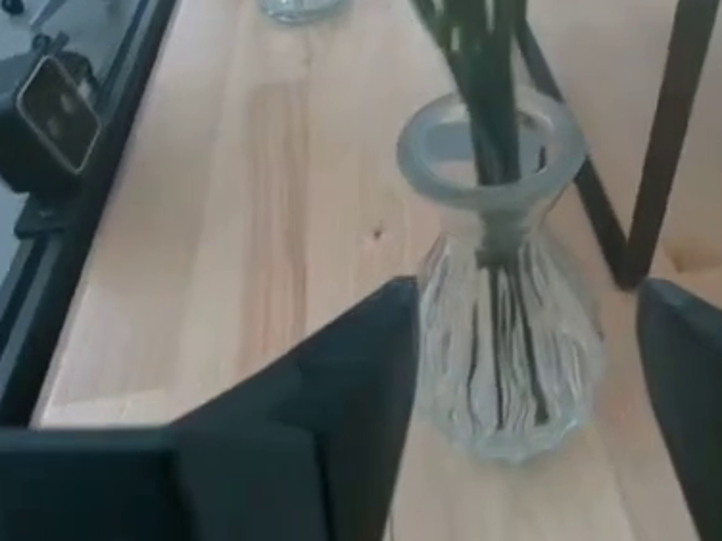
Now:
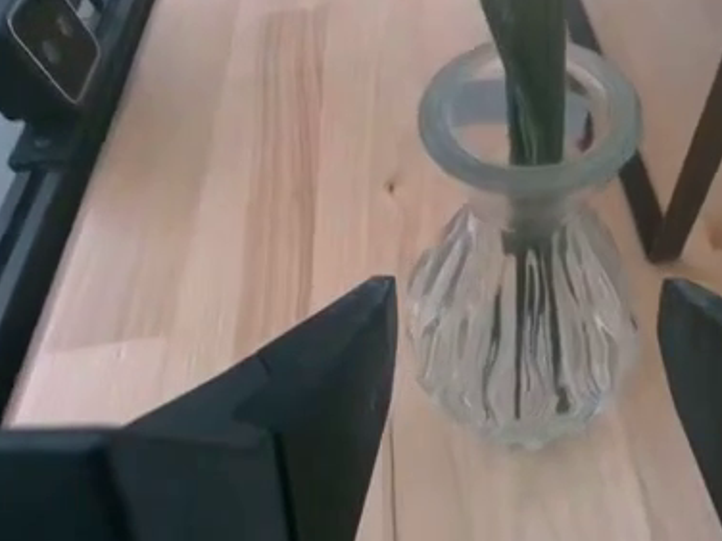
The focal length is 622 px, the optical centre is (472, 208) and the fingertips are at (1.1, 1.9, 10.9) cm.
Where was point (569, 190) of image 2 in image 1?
[530, 202]
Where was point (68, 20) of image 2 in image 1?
[70, 98]
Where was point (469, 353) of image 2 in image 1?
[452, 369]
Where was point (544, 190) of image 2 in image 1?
[508, 203]
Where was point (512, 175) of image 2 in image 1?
[479, 193]
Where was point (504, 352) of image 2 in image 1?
[484, 365]
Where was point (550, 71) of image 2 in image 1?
[503, 107]
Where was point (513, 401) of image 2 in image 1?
[496, 413]
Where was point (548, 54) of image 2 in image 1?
[501, 94]
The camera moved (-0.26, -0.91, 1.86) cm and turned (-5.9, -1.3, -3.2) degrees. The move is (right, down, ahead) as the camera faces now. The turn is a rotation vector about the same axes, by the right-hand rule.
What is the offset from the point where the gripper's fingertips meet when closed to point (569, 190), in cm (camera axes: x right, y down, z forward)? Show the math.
Same point in image 1: (530, 202)
Lens distortion: small
Without the rotation = (530, 202) rotated by (5.9, 1.3, 3.2) degrees = (547, 141)
Parallax in y = 141 - 190 = -49 px
Pixels from centre = 141 - 208 = -67 px
Depth = (focal length × move down - pixels from centre × move ahead) / parallax = (622 × (-0.91) - (-67) × 1.86) / (-49) = (-566.02 - (-124.62)) / (-49) = -441.4 / (-49) = 9.0 cm
Right of the camera = (x - centre x) × depth / focal length = (569 - 472) × 9.0 / 622 = 1.4 cm
Down from the camera = (y - centre y) × depth / focal length = (190 - 208) × 9.0 / 622 = -0.3 cm
From the fingertips = (right, down, depth) - fingertips = (1.4, -0.3, 9.0) - (1.1, 1.9, 10.9) = (0.3, -2.2, -1.9) cm
Would the fingertips close on that exact spot? no
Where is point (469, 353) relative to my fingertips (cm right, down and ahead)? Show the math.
Same point in image 1: (452, 369)
Lens distortion: small
Without the rotation = (452, 369) rotated by (5.9, 1.3, 3.2) degrees = (459, 301)
Parallax in y = 301 - 353 = -52 px
Pixels from centre = 301 - 208 = 93 px
Depth = (focal length × move down - pixels from centre × move ahead) / parallax = (622 × (-0.91) - 93 × 1.86) / (-52) = (-566.02 - 172.98) / (-52) = -739 / (-52) = 14.2 cm
Right of the camera = (x - centre x) × depth / focal length = (469 - 472) × 14.2 / 622 = -0.1 cm
Down from the camera = (y - centre y) × depth / focal length = (353 - 208) × 14.2 / 622 = 3.3 cm
From the fingertips = (right, down, depth) - fingertips = (-0.1, 3.3, 14.2) - (1.1, 1.9, 10.9) = (-1.2, 1.4, 3.3) cm
Would the fingertips close on that exact spot? no
